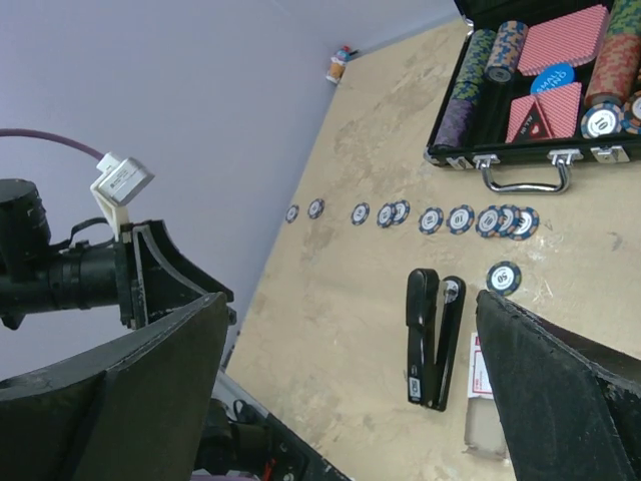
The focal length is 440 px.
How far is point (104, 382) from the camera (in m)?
0.076
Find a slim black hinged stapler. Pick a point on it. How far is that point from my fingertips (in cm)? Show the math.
Where the fingertips would meet: at (347, 323), depth ≈ 14.8 cm
Slim black hinged stapler: at (428, 356), depth ≈ 46.5 cm
Forward = object depth - fingertip depth = 46.5 - 14.8 = 31.7 cm
Right of the fingertips ≈ 8.2 cm
Down from the fingertips ≈ 9.1 cm
Total distance = sqrt(forward^2 + right^2 + down^2) = sqrt(31.7^2 + 8.2^2 + 9.1^2) = 34.0 cm
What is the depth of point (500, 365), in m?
0.126
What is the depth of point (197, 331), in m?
0.120
